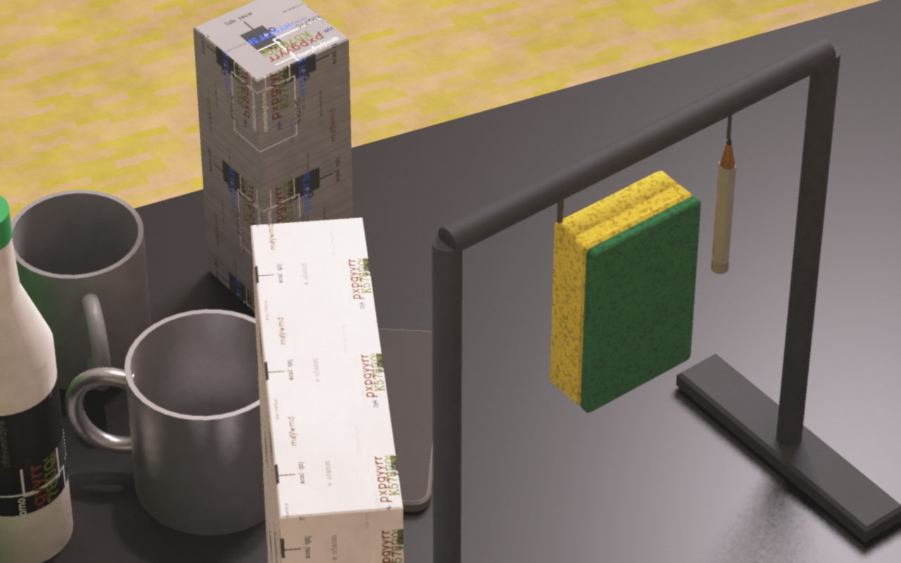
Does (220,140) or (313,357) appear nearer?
(313,357)

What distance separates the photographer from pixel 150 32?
11.633ft

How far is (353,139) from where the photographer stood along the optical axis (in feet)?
11.181

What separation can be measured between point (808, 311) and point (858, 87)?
36.9 centimetres

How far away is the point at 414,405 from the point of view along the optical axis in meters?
1.877

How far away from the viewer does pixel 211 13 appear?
140.62 inches

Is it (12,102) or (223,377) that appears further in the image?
(12,102)

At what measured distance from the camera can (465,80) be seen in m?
3.483

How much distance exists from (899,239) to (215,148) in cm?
42.7

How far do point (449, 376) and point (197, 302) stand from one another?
38.2 centimetres

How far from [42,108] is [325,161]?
1599 mm

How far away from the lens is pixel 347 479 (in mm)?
1442

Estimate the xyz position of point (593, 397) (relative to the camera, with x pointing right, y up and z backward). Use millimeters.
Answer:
(72, -59, -1652)

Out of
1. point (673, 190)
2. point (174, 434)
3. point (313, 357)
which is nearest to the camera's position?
point (313, 357)

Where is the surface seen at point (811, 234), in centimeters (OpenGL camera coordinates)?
(19.2, 2.5, -174.2)

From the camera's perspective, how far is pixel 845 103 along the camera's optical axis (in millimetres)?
2101

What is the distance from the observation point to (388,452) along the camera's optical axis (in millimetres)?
1454
